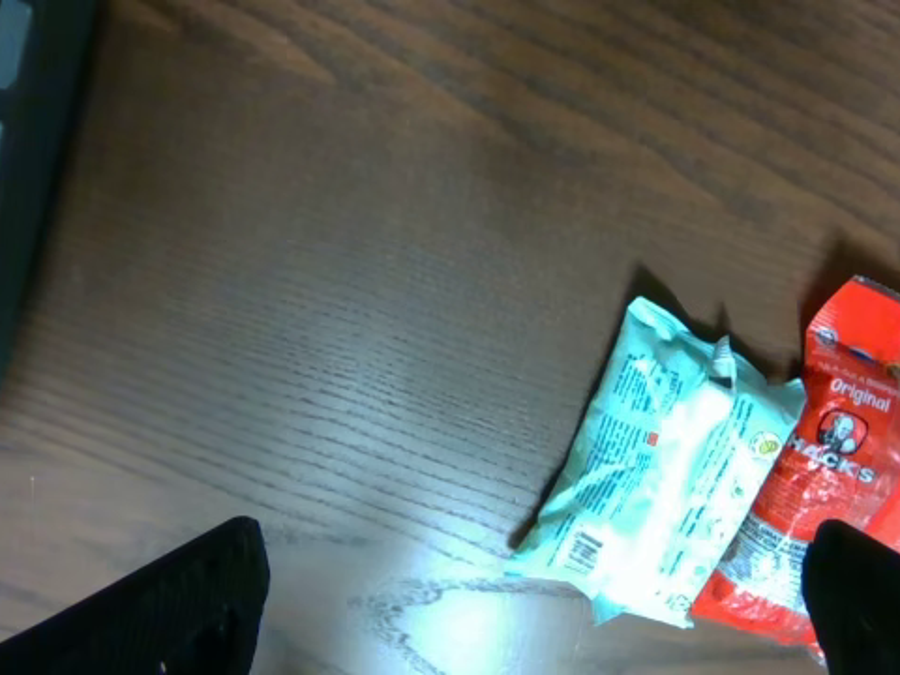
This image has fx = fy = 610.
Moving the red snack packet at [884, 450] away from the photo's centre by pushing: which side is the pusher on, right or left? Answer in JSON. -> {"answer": "left"}
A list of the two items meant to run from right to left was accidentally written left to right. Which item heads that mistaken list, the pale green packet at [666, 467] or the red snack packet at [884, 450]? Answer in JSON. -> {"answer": "the pale green packet"}
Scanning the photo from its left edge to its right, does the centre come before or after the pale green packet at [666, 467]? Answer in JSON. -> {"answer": "before"}
